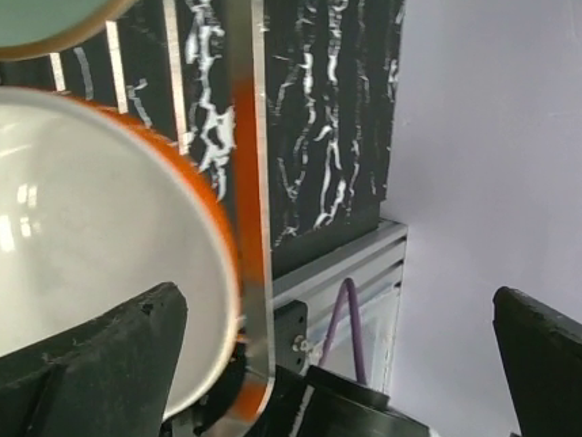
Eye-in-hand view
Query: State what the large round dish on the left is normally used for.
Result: holding food
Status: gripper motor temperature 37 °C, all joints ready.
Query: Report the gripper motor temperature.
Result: 37 °C
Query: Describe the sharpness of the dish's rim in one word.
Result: blurry
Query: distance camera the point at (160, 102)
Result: 29.4 cm
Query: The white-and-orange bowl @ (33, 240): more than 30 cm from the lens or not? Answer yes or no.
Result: No
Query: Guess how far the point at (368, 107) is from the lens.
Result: 47.8 cm
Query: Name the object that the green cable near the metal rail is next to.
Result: the cable is purple, not green
